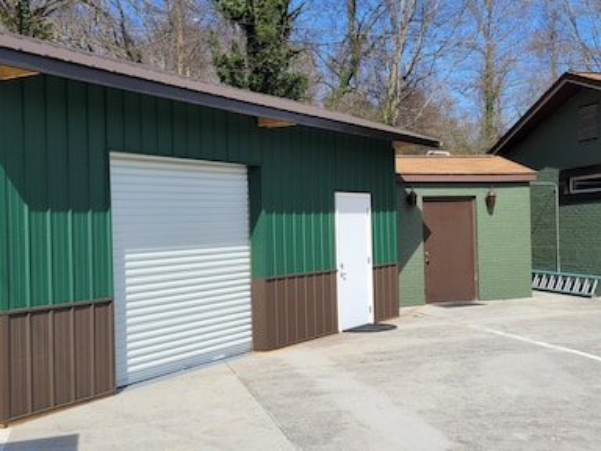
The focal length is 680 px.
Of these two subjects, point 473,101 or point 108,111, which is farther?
point 473,101

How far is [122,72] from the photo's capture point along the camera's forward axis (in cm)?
610

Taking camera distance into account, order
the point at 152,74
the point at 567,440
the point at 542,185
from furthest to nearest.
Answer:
the point at 542,185, the point at 152,74, the point at 567,440

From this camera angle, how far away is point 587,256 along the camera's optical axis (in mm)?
13467

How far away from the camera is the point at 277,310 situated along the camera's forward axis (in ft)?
28.0

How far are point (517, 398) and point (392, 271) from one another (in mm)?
5117

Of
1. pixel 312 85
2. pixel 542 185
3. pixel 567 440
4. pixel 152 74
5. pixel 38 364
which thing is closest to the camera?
pixel 567 440

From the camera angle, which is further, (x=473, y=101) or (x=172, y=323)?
(x=473, y=101)

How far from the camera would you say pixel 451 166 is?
12945 millimetres

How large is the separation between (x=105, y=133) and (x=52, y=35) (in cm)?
1393

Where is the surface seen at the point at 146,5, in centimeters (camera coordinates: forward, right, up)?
(2101, -458, 658)

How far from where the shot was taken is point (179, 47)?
2073 centimetres

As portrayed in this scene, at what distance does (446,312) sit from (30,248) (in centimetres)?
739

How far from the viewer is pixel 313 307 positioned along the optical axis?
9.20 metres

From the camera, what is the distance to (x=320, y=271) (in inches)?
366

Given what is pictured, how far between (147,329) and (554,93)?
33.5 feet

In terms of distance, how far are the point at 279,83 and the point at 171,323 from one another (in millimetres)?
12261

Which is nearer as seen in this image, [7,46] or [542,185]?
[7,46]

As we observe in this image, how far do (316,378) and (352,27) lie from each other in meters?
19.1

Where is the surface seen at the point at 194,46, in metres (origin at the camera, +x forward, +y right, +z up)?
(21.31, -3.20, 5.47)

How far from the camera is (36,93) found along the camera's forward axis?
5807 mm

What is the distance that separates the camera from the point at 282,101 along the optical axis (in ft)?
31.0

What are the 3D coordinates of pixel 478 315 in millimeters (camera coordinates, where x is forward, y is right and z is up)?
(10861, 2869, -1456)
